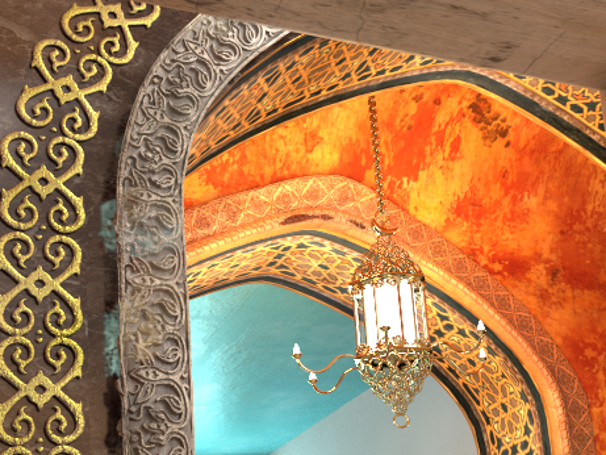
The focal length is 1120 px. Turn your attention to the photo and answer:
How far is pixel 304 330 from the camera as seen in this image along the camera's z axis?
10450 mm

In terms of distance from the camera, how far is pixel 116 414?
3.76 metres

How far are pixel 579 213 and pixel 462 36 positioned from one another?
6.81 m

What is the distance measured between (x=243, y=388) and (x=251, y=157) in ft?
15.8

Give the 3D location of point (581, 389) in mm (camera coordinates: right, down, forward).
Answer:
(2080, 1222, 8281)

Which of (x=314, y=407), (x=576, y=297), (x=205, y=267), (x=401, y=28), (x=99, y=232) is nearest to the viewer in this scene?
(x=401, y=28)

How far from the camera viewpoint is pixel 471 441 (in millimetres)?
10378

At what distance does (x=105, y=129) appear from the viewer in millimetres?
4137

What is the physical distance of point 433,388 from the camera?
1118 cm

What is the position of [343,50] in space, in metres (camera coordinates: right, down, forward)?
(0.17, -0.78, 5.18)

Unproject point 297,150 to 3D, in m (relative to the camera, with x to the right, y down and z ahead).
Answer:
(-0.03, -0.51, 7.92)

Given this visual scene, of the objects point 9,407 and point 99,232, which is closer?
point 9,407

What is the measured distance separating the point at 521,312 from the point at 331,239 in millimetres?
1511

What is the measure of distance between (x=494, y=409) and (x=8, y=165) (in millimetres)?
5633

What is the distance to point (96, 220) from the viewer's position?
400 cm

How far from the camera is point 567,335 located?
333 inches

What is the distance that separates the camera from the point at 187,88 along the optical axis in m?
4.18

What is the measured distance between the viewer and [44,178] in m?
3.99

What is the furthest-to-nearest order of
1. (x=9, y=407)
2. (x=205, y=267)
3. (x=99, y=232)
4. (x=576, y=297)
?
(x=576, y=297) > (x=205, y=267) > (x=99, y=232) > (x=9, y=407)

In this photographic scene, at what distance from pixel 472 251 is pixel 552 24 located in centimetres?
631

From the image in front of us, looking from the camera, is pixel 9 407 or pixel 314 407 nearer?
pixel 9 407

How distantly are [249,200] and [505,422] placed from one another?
2.71 meters
